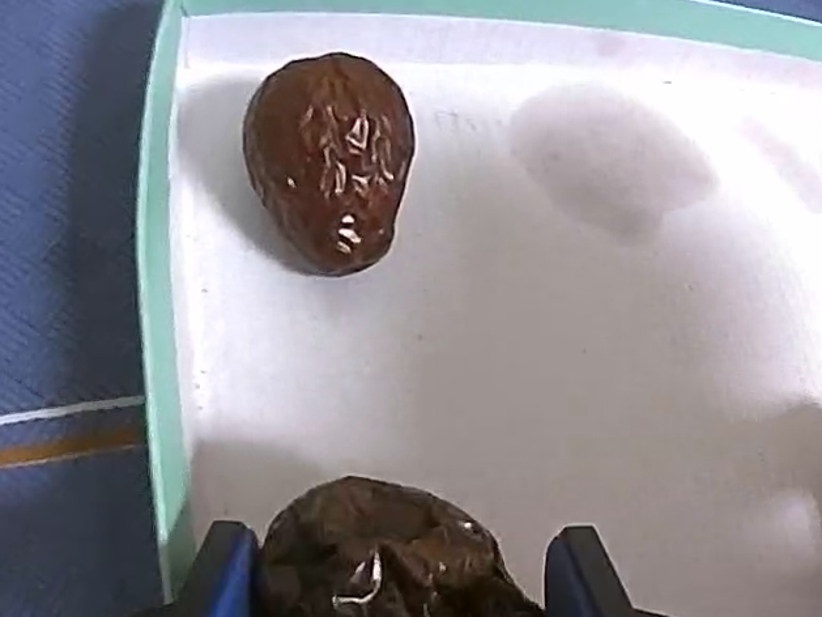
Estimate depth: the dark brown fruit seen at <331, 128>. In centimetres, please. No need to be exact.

15 cm

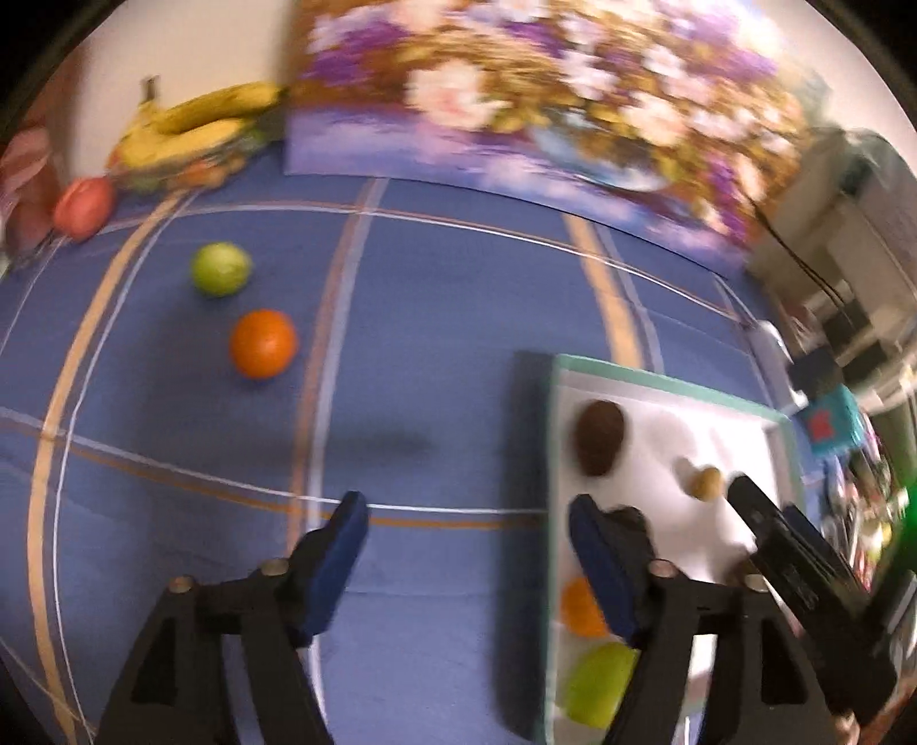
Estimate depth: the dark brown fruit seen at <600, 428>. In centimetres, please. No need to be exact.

18 cm

